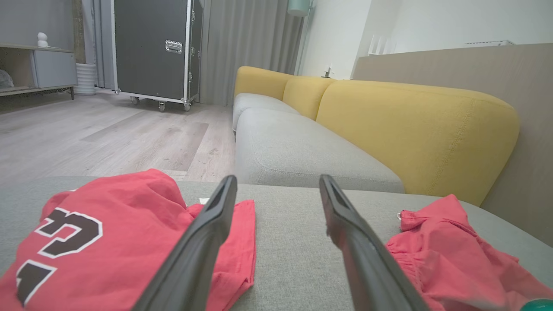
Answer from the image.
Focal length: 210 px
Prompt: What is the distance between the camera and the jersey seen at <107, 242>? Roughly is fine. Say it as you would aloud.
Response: Seventeen centimetres

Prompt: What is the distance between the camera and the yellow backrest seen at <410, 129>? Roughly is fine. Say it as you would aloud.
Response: Eighty centimetres

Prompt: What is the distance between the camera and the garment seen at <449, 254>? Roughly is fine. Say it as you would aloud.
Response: Twenty-two centimetres

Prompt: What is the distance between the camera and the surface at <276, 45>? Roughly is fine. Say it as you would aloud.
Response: Three hundred twenty-six centimetres

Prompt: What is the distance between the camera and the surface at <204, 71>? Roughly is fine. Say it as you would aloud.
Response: Three hundred twenty-one centimetres

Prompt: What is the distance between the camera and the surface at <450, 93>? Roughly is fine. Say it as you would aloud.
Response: Seventy-one centimetres

